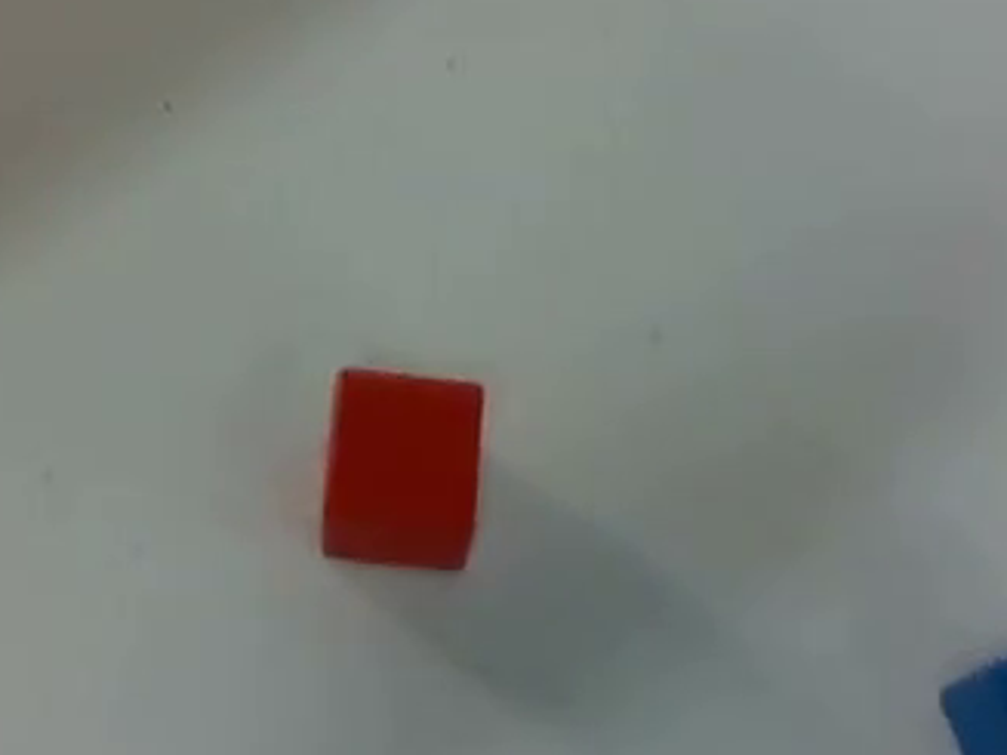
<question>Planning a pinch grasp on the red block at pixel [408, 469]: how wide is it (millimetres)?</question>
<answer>Maybe 28 mm.</answer>
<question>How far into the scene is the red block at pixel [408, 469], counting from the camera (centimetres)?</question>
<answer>Maybe 34.5 cm.</answer>
